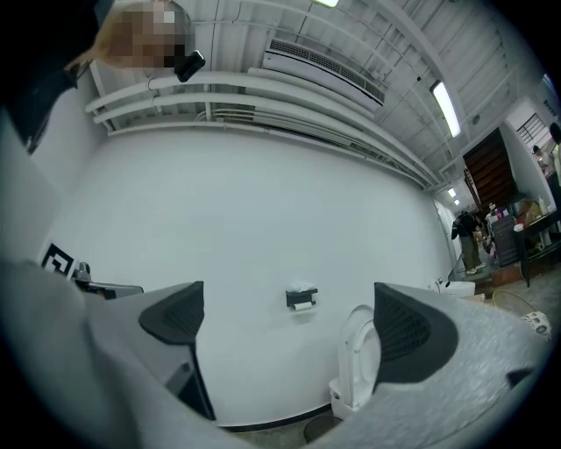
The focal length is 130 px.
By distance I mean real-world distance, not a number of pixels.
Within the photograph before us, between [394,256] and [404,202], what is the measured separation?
3.908ft

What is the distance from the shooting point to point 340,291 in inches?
33.25

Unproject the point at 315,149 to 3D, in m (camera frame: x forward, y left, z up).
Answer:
(1.421, -0.397, 0.849)

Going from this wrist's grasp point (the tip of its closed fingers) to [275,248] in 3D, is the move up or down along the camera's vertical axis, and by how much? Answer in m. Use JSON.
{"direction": "down", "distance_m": 0.122}

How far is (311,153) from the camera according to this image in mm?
1372

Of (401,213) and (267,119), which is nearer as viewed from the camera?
(267,119)

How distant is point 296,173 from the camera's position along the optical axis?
1.170 m

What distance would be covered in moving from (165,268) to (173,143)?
113.5cm

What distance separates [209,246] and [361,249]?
1186 mm

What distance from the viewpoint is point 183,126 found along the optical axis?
40.98 inches

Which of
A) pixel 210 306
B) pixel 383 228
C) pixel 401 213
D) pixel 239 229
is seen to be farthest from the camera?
pixel 401 213

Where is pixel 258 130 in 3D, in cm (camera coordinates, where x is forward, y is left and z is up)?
(115.3, 23.1, 90.9)

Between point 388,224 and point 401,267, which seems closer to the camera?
point 401,267

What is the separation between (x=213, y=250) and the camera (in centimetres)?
72.7

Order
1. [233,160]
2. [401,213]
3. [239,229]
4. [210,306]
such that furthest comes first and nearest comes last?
[401,213] → [233,160] → [239,229] → [210,306]

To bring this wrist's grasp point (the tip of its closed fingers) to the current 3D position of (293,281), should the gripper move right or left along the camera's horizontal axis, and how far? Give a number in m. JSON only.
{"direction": "right", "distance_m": 0.081}

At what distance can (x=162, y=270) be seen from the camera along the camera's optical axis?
583mm

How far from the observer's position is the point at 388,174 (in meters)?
1.839

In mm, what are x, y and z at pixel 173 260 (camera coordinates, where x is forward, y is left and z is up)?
(628, 624, -229)

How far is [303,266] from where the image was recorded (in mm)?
847

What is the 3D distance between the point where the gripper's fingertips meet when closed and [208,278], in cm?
73.5

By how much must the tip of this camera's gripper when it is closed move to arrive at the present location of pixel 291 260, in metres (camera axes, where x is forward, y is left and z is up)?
(0.733, -0.072, -0.198)

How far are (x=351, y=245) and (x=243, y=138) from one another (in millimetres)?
1423

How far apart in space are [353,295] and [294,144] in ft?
5.137

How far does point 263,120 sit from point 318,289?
63.71 inches

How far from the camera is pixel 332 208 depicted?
1.124 m
